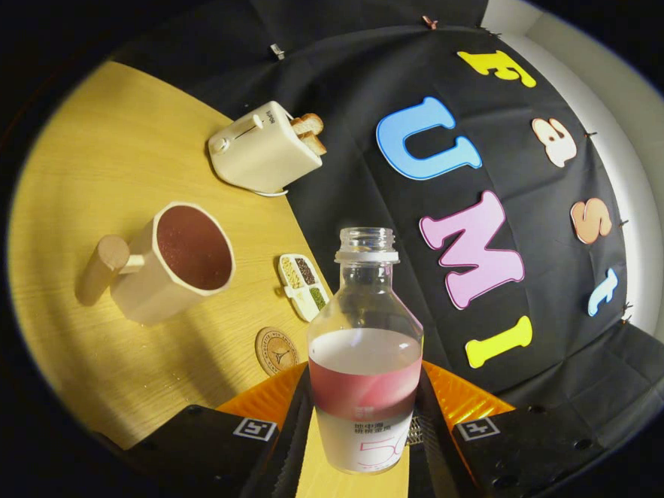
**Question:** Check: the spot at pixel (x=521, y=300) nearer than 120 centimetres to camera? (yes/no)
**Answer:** Yes

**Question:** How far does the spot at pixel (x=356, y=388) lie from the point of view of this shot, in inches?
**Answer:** Roughly 3.7 inches

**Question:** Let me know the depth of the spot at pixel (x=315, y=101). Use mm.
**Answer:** Roughly 769 millimetres

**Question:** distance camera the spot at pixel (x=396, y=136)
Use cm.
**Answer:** Roughly 71.7 centimetres

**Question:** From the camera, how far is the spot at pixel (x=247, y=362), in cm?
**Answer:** Roughly 24.8 centimetres

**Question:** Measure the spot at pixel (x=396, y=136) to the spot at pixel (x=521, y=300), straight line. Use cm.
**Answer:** Roughly 77.8 centimetres

